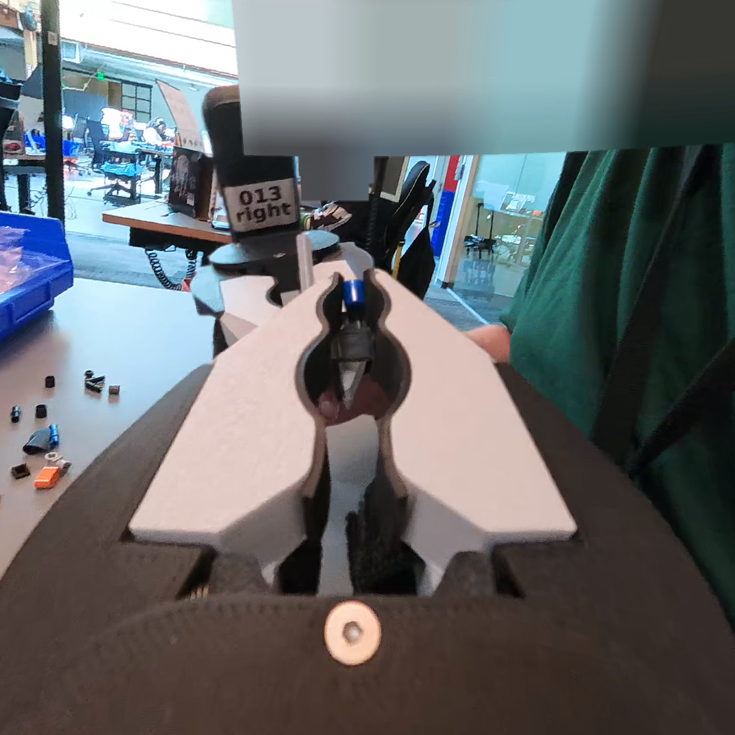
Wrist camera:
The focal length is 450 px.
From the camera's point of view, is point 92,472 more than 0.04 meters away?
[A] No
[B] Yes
B
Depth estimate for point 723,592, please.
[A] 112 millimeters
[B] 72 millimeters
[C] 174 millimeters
C
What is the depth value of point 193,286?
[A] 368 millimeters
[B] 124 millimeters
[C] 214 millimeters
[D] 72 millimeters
C
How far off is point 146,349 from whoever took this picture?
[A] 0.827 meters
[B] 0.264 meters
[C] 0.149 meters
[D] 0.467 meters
D
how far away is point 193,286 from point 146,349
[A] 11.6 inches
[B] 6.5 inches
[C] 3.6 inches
A
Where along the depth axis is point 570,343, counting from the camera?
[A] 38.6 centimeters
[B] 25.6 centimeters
B
